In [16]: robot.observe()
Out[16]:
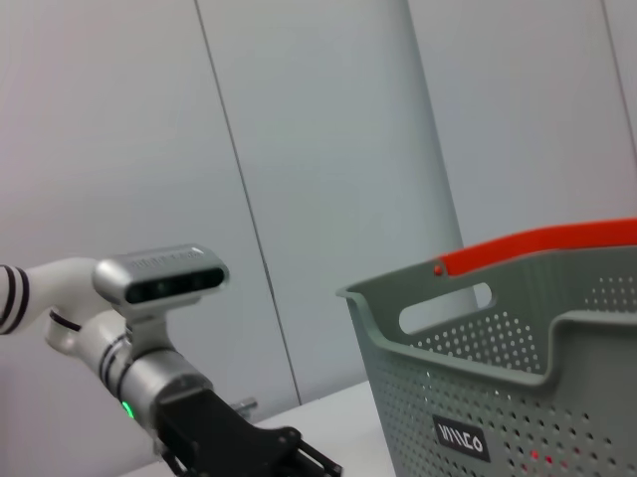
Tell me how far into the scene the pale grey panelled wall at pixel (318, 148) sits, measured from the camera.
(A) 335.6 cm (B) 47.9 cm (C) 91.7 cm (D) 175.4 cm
C
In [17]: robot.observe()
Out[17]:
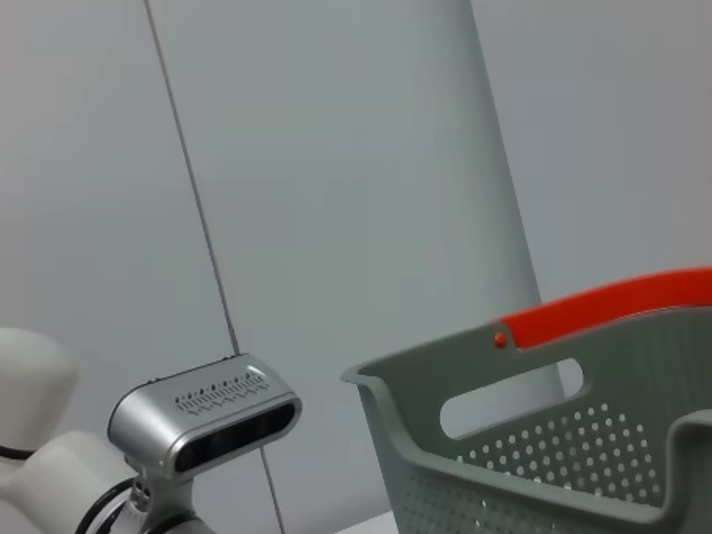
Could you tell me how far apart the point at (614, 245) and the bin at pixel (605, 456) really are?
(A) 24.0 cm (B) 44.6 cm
A
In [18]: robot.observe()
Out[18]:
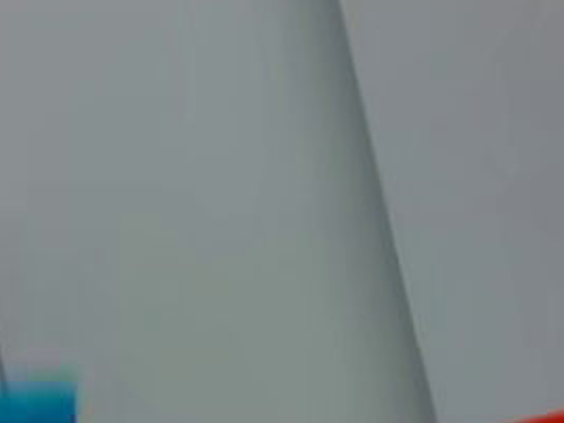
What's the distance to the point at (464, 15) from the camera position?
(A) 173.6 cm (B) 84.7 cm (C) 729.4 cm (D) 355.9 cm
B
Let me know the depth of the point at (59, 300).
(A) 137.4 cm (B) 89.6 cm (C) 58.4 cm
B
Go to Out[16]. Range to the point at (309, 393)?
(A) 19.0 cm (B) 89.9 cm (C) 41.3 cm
B
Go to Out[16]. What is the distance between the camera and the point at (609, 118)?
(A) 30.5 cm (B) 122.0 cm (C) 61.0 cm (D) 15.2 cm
C
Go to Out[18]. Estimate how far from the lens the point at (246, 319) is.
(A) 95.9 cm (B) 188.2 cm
A
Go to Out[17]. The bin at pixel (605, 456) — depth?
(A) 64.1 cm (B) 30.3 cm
A
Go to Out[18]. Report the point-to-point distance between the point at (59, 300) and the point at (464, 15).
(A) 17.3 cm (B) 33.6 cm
B
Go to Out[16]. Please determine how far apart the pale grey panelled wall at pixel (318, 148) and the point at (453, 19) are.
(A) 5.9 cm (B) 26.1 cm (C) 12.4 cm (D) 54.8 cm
B
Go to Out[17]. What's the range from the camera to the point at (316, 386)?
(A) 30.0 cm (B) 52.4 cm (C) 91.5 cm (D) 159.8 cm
C
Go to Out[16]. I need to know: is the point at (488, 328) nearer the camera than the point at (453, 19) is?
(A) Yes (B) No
A
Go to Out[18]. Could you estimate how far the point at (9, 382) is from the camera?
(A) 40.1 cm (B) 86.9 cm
B
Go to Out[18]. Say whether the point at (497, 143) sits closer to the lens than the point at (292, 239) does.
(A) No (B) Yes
B
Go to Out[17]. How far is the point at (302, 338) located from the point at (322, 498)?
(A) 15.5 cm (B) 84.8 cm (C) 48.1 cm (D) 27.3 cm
A
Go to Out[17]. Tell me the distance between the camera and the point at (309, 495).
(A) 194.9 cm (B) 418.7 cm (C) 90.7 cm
C
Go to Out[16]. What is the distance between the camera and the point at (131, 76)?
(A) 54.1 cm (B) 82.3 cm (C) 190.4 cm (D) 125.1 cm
B
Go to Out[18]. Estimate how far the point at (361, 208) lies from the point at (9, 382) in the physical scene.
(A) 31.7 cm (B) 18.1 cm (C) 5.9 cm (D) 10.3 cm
A
